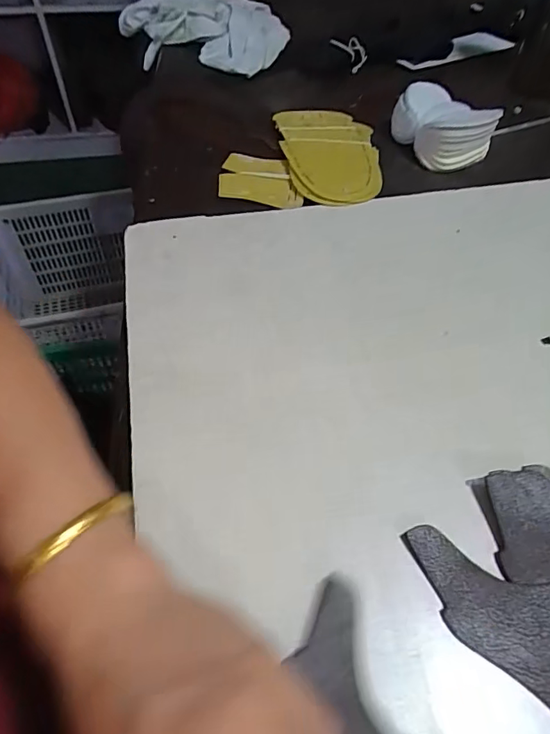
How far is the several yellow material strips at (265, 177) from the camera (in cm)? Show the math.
Edges: (218, 180), (302, 197)
True span: about 8.7 cm
Span in pixels = sqrt((302 - 218)^2 + (197 - 180)^2) = 86 px
Focal length: about 480 px
Depth = focal length * true span / span in pixels = 480 * 8.7 / 86 = 48.6 cm
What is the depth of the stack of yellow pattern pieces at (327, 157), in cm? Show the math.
Edges: (281, 151), (378, 151)
True span: about 10.3 cm
Span in pixels = 378 - 281 = 97 px
Depth = focal length * true span / span in pixels = 480 * 10.3 / 97 = 51.0 cm
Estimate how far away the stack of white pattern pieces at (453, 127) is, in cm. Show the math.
Edges: (392, 111), (489, 149)
True span: about 11.5 cm
Span in pixels = sqrt((489 - 392)^2 + (149 - 111)^2) = 104 px
Depth = focal length * true span / span in pixels = 480 * 11.5 / 104 = 53.1 cm
